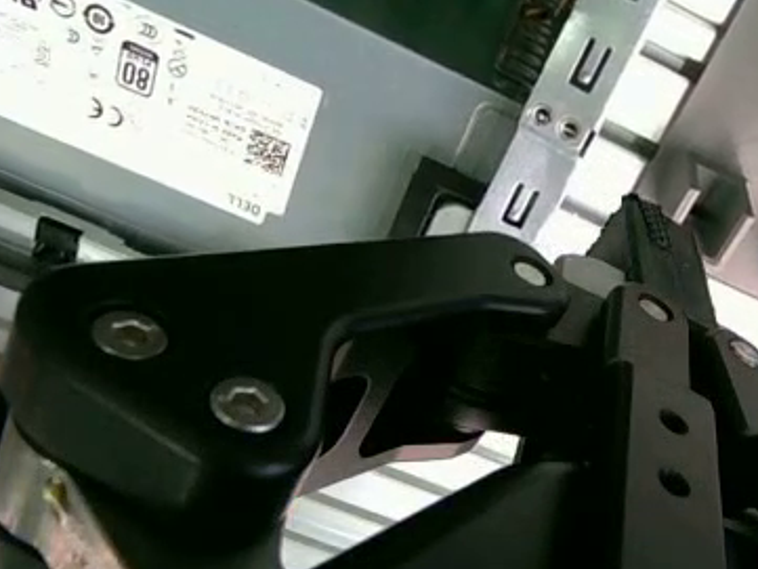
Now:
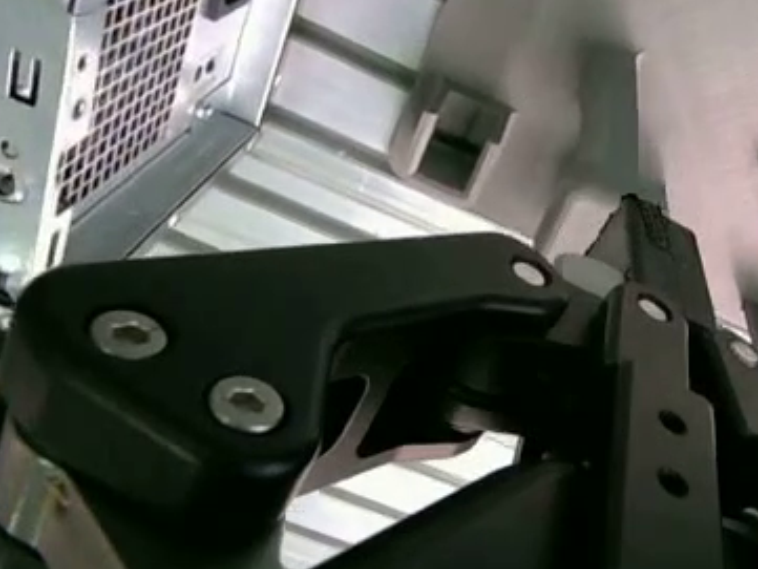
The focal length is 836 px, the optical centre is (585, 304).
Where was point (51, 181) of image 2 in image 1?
hidden
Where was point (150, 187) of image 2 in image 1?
hidden
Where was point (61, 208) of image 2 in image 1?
hidden
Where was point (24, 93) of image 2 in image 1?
[515, 218]
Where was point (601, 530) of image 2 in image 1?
on the gripper
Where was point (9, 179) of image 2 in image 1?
hidden
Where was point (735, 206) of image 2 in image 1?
out of view
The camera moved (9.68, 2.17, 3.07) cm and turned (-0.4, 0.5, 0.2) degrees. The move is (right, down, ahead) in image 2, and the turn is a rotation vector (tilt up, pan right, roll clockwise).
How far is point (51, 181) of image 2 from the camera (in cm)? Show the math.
Same point in image 1: hidden, so can't triangulate
Depth ≈ 18.0 cm
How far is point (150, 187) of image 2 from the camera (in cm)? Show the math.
Same point in image 1: hidden, so can't triangulate
Depth ≈ 27.4 cm
